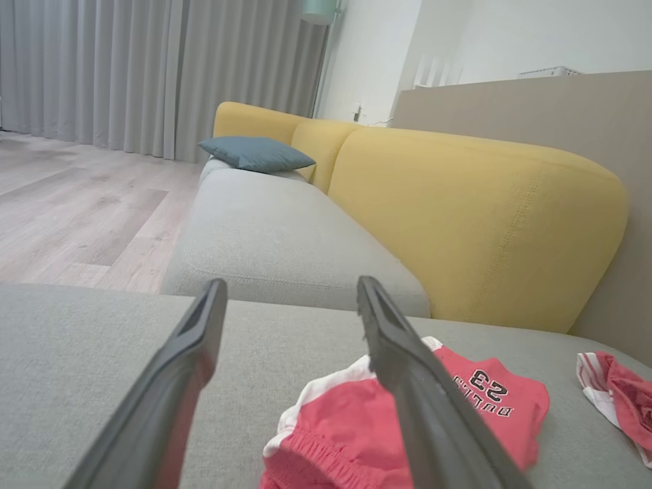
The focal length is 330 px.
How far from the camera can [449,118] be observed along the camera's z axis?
1.407 m

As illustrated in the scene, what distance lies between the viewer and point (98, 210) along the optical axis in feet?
5.201

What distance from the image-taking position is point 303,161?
1806 millimetres

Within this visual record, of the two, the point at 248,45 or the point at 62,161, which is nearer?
the point at 62,161

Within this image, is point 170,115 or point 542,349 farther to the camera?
point 170,115

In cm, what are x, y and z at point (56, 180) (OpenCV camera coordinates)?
(-166.2, -40.4, 187.5)

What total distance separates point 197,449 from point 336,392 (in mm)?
112

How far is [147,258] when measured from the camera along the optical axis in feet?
4.084

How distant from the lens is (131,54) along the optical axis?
9.900 ft

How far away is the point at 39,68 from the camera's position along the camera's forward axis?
2.844m

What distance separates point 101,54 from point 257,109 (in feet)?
5.634

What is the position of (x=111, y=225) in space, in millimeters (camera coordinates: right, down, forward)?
(-998, -90, 1450)

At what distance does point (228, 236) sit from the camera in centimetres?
69.6

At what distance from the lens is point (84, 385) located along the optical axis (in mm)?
249

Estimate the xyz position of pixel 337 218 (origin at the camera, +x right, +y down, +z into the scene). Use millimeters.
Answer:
(35, -81, 1052)

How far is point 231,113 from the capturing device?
2.666 metres

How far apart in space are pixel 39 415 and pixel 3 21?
4219mm

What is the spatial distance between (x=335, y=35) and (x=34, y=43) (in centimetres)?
280.4

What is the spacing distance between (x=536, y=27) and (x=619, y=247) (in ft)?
3.578

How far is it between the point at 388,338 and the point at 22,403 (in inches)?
11.82

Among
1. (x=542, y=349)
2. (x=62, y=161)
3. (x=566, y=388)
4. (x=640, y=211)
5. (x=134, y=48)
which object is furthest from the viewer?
(x=134, y=48)

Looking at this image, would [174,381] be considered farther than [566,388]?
No

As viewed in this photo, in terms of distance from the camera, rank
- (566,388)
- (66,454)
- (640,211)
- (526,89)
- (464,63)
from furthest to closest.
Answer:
(464,63)
(526,89)
(640,211)
(566,388)
(66,454)
